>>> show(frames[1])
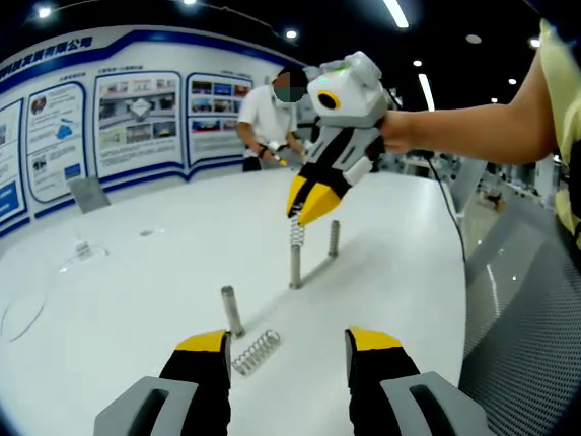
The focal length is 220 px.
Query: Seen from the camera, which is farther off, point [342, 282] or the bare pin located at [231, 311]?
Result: Point [342, 282]
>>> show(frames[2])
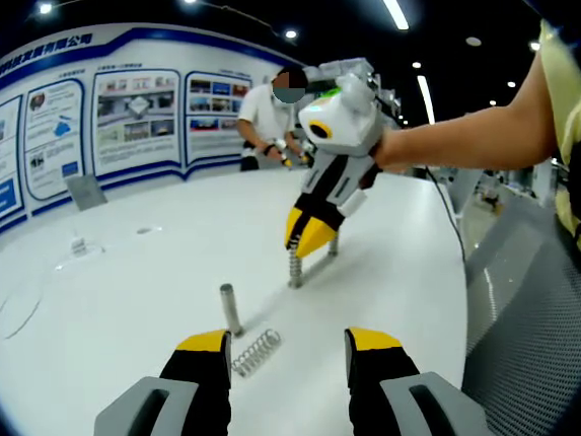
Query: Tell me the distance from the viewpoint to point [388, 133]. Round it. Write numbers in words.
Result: Twenty-three centimetres
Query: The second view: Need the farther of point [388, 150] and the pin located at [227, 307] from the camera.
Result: Point [388, 150]
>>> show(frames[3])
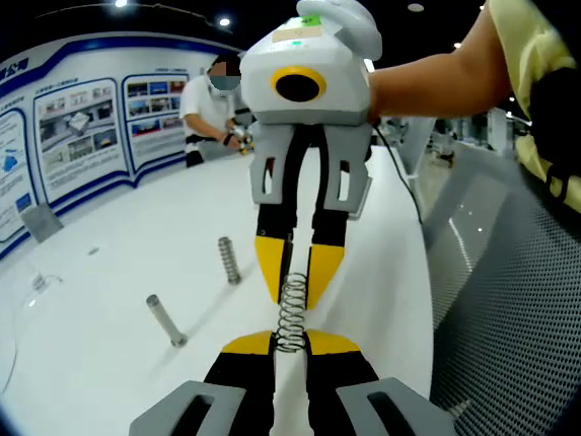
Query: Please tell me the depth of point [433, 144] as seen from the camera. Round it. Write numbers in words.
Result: Four hundred nine centimetres
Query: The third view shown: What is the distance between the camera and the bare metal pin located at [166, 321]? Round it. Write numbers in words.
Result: Fourteen centimetres
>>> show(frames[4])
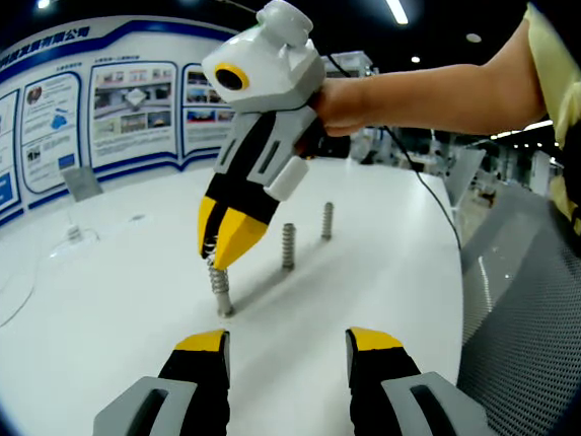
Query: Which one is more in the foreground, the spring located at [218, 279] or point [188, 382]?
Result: Point [188, 382]
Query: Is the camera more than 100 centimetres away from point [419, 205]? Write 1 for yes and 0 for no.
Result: 0
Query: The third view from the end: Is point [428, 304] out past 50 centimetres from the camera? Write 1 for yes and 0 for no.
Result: 0
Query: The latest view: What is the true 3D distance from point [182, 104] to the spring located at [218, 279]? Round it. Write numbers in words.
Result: Two hundred thirty-five centimetres
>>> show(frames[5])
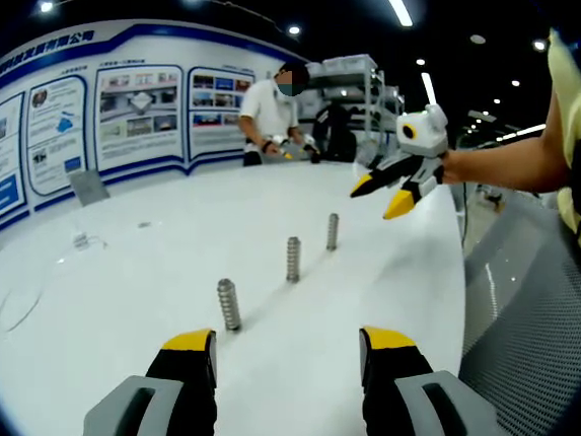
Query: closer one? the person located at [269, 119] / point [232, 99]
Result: The person located at [269, 119]
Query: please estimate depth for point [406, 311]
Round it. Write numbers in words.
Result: Twenty centimetres
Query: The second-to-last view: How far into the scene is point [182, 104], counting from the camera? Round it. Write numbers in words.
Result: One hundred eighty-four centimetres
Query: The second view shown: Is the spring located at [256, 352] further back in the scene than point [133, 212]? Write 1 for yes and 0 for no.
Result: 0
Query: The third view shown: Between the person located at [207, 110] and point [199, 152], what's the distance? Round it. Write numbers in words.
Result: Thirty-three centimetres
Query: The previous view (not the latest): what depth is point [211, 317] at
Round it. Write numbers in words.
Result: Eighteen centimetres
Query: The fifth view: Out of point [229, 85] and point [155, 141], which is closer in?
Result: Point [155, 141]
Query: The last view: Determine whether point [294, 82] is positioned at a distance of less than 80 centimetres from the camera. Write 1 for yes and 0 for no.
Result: 0
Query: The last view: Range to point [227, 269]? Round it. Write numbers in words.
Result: Twenty-eight centimetres
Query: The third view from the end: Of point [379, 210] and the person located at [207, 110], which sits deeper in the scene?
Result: The person located at [207, 110]
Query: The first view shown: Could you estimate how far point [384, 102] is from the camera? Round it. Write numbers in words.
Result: Twenty centimetres
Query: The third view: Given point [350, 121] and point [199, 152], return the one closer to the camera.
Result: Point [350, 121]
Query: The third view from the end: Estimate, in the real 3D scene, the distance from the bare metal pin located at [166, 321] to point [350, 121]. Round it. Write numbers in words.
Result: Twenty-one centimetres
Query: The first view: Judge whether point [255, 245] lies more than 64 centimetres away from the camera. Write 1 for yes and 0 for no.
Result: 0
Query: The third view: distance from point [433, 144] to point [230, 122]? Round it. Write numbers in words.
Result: Four hundred eighty-two centimetres
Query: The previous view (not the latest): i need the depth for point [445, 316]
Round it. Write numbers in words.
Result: Seventeen centimetres
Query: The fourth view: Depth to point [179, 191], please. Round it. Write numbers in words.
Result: Sixty-four centimetres
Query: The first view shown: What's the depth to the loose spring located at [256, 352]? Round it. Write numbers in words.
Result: Sixteen centimetres
